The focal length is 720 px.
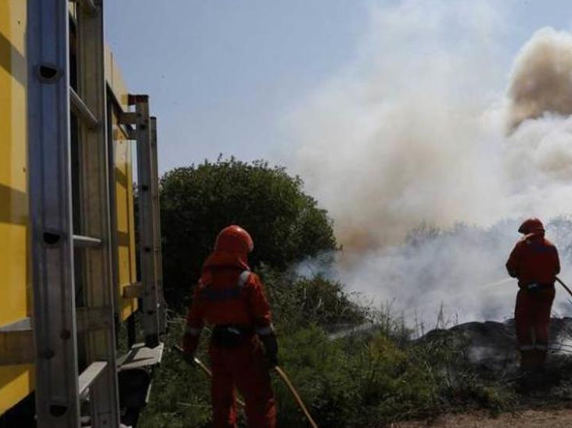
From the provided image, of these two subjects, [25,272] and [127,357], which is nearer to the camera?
[25,272]

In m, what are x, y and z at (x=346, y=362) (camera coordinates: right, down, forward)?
(0.57, 1.41, 6.83)

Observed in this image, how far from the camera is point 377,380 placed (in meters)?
6.56

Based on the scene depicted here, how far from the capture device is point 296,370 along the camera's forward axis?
6539mm

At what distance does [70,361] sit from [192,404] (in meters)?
4.92

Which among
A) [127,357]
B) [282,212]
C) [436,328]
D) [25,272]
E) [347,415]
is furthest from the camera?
[282,212]

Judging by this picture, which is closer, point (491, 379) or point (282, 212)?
point (491, 379)

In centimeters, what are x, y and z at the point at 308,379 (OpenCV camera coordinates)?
(20, 147, 644)

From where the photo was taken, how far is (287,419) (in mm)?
6218

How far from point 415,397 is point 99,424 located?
4.76 m

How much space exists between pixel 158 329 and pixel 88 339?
1810 mm

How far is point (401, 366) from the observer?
22.9 ft

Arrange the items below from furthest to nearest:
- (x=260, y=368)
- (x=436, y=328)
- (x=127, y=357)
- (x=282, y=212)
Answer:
(x=282, y=212) > (x=436, y=328) > (x=260, y=368) > (x=127, y=357)

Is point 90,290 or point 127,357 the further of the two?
point 127,357

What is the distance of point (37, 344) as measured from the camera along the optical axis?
1.67m

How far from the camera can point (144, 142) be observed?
174 inches

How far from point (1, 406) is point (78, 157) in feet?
3.08

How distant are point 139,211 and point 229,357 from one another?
4.35 feet

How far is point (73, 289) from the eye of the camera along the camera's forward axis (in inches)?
65.9

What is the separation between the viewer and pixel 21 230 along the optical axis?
2.22 meters

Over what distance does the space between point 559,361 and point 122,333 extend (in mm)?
5023

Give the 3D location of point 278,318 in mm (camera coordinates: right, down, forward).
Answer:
(-78, 1131, 7904)

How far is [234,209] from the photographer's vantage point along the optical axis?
11.6 m
